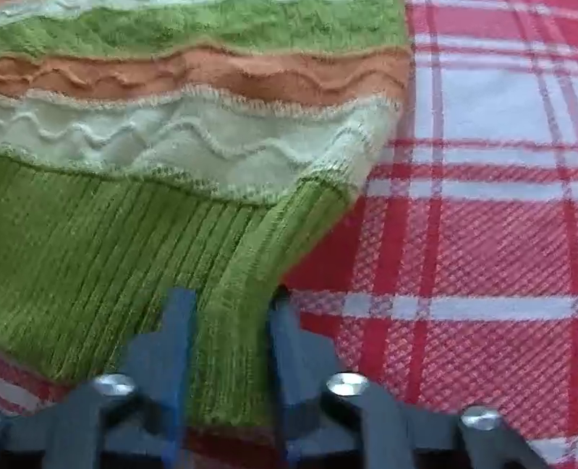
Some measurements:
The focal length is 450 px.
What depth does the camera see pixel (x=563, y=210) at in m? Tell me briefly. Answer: 0.125 metres or so.
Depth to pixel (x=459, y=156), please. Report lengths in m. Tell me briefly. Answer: 0.140 metres.
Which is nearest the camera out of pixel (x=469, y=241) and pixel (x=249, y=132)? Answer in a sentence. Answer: That's pixel (x=469, y=241).
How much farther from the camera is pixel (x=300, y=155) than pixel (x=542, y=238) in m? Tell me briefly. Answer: Something like 0.022 metres.
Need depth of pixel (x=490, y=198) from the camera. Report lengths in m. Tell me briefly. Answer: About 0.131 metres.
